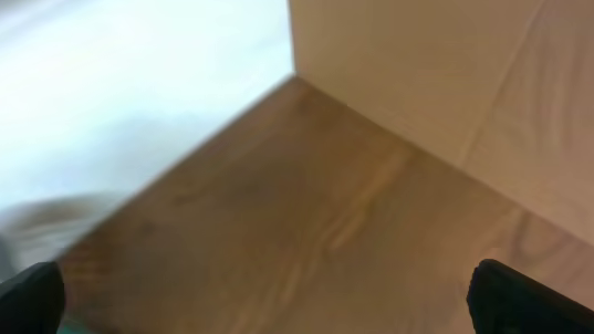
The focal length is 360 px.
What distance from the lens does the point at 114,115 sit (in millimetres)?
550

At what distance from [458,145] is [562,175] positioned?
5.81 inches

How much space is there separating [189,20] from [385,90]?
0.357 meters

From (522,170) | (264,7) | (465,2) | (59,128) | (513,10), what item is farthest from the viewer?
(264,7)

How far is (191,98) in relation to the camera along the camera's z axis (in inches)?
25.68

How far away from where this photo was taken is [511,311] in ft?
0.279

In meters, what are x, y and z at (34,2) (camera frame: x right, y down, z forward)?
(-0.312, -0.196, 0.401)

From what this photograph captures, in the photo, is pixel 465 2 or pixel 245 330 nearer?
pixel 465 2

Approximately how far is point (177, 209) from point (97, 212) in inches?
5.67

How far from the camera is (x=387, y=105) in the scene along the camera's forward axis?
0.677 meters

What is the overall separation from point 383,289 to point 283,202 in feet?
0.712

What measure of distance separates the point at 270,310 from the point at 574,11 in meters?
0.527

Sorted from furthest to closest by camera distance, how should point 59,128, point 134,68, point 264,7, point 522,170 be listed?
point 264,7 > point 522,170 > point 134,68 > point 59,128

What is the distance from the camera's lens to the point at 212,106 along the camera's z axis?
703 millimetres

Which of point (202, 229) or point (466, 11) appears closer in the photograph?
point (466, 11)

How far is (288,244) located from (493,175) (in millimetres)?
360

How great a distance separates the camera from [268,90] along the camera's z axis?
809 millimetres

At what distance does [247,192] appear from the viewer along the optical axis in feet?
2.181

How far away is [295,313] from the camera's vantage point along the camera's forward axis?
0.537 meters

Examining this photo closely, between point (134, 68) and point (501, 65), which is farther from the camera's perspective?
point (134, 68)

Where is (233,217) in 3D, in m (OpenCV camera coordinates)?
(-0.113, 0.090, 0.637)

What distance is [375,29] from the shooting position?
583 millimetres

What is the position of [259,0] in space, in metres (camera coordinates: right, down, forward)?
(-0.069, -0.303, 0.644)
